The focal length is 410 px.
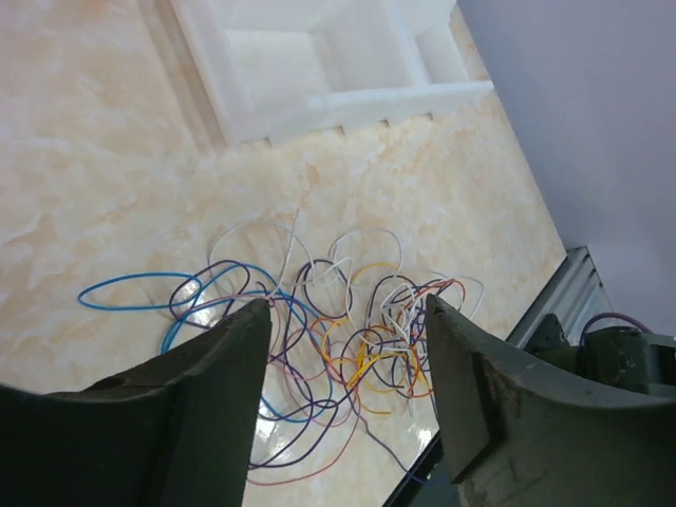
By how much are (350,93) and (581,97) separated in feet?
1.62

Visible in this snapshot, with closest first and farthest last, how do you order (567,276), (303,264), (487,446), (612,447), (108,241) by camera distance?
(612,447)
(487,446)
(108,241)
(303,264)
(567,276)

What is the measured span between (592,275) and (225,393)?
2.568 ft

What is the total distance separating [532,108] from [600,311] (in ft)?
1.21

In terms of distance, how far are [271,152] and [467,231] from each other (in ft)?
0.90

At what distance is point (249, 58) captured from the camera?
1.171 feet

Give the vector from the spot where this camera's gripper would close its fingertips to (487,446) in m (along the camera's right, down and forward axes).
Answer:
(0.027, 0.018, -0.069)

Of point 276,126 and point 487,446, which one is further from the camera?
point 276,126

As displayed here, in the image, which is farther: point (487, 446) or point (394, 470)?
point (394, 470)

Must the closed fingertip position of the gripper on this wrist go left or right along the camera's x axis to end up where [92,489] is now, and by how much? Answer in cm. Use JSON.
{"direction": "left", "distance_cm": 3.3}

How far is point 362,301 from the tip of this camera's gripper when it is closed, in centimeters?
23.4

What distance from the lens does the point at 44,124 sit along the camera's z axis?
0.25 metres

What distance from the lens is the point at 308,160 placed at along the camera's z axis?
0.38m

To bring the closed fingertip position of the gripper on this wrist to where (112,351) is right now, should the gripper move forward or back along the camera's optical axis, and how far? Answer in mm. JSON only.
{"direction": "forward", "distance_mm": 99}

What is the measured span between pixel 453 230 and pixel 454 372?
40.8 cm

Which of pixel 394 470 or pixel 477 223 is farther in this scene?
pixel 477 223

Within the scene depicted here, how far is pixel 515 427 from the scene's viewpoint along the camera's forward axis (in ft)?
0.22

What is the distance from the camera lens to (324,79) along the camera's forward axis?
40.9cm

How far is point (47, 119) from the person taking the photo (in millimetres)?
253

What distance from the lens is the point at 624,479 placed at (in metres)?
0.05

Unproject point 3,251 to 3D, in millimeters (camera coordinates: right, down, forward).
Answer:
(-188, -1, 226)

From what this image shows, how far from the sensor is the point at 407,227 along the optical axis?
444 millimetres

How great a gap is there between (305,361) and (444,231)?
0.24m

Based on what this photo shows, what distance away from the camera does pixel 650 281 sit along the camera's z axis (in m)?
0.69

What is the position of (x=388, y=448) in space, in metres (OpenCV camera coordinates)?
(0.039, 0.171, 0.362)

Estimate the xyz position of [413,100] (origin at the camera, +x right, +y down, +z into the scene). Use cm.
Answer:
(6.6, -14.4, 38.6)

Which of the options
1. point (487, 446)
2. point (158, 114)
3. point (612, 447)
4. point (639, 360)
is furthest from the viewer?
point (639, 360)
